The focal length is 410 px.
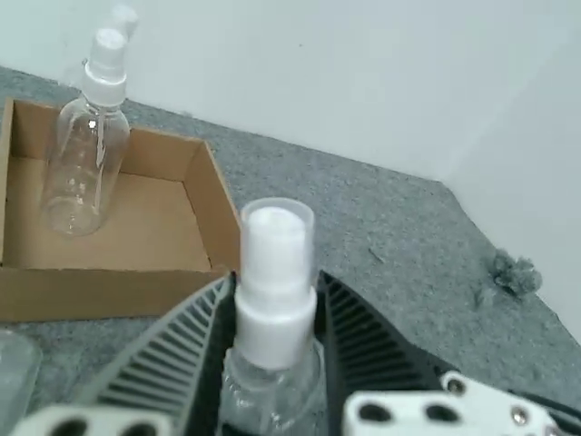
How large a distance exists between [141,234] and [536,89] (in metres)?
0.650

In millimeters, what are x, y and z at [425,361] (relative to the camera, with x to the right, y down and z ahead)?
(28, 29, 85)

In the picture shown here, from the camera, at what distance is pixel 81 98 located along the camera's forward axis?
24.8cm

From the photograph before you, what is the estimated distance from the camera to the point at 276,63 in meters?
0.526

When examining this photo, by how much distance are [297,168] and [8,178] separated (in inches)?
12.29

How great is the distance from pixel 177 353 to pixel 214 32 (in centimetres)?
45.5

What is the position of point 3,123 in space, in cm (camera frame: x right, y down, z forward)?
(-18.9, -6.4, 27.0)

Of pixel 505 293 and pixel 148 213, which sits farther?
pixel 505 293

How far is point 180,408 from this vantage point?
7.7 cm

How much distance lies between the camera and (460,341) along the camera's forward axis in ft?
1.390

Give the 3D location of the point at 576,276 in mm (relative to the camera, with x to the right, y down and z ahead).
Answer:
(401, 79, 573)

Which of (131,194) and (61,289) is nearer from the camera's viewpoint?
(61,289)

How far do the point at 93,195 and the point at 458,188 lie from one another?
656mm

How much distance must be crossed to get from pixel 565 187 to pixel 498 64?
9.11 inches

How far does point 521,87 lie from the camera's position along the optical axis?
68.8 cm

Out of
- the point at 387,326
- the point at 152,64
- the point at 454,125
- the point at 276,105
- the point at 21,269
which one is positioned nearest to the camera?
the point at 387,326

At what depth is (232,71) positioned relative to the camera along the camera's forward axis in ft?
1.679

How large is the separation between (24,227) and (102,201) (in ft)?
0.175

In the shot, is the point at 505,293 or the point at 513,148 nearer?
the point at 505,293

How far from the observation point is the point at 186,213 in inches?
14.07

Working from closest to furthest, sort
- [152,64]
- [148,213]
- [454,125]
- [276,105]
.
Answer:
[148,213], [152,64], [276,105], [454,125]

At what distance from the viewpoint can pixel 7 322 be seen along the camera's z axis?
226 mm

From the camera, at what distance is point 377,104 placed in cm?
63.9
